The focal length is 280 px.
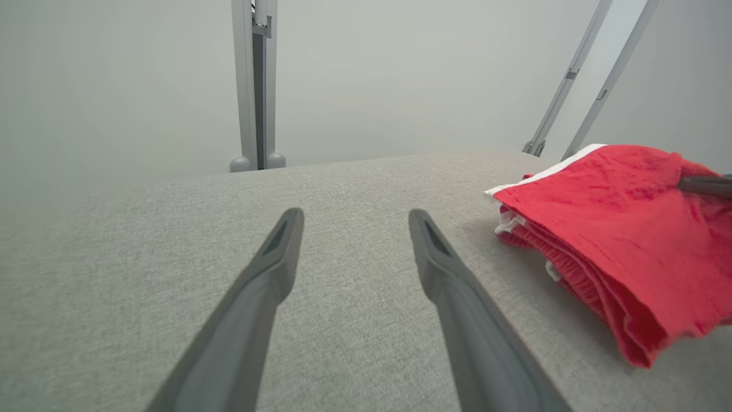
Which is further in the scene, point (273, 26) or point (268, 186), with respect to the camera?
point (273, 26)

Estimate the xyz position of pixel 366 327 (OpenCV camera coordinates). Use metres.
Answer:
(0.001, 0.076, 0.163)

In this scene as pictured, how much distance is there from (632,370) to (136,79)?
0.653 metres

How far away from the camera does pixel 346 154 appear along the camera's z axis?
71.1cm

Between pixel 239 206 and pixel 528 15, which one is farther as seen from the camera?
pixel 528 15

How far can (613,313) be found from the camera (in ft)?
0.537

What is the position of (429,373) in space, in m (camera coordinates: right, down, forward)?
(0.034, 0.093, 0.147)

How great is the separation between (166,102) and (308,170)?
319 millimetres

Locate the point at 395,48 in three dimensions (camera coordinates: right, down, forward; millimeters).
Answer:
(66, -331, 620)

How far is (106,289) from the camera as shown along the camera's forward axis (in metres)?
0.159

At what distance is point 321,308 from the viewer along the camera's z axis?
0.556 ft

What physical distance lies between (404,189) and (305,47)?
0.386 metres

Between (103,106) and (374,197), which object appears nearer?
(374,197)

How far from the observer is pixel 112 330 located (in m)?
0.140

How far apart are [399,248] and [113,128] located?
509 mm

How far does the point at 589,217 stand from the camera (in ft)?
0.663

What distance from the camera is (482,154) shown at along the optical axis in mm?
485

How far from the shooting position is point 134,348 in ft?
0.441

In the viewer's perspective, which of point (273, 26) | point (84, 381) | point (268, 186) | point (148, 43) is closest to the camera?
point (84, 381)

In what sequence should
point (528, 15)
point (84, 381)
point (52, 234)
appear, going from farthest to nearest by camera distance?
point (528, 15) > point (52, 234) > point (84, 381)

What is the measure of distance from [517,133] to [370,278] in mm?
1017

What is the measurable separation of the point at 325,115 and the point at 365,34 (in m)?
0.183

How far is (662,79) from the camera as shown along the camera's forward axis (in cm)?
79.8
